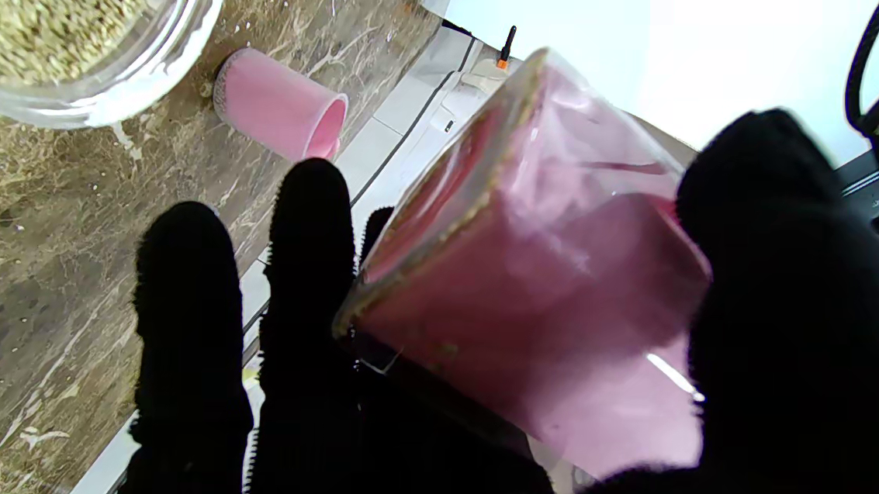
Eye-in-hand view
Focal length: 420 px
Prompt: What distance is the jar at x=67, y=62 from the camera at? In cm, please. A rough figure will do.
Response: Somewhere near 19 cm.

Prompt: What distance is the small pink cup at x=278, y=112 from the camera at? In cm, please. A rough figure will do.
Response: Somewhere near 28 cm.

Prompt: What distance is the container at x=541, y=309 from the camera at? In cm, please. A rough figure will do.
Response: Somewhere near 7 cm.

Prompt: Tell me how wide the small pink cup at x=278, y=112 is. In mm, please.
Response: roughly 56 mm

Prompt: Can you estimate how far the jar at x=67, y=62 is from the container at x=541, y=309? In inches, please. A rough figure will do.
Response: 9 in

